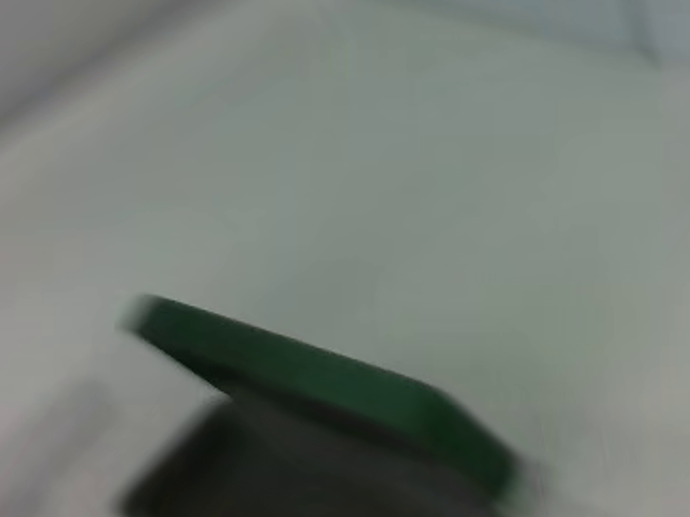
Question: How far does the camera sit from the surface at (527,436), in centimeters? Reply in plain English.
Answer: Measured from the camera, the surface at (527,436) is 45.5 centimeters away.

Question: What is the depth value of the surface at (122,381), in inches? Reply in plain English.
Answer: Relative to the camera, the surface at (122,381) sits at a depth of 22.9 inches.

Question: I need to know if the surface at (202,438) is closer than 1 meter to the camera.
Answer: Yes.

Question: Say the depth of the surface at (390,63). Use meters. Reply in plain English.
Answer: Looking through the camera, the surface at (390,63) is about 0.723 meters away.

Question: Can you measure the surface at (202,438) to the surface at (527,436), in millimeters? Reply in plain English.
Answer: distance from the surface at (202,438) to the surface at (527,436) is roughly 150 millimeters

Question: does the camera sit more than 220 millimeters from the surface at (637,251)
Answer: Yes.

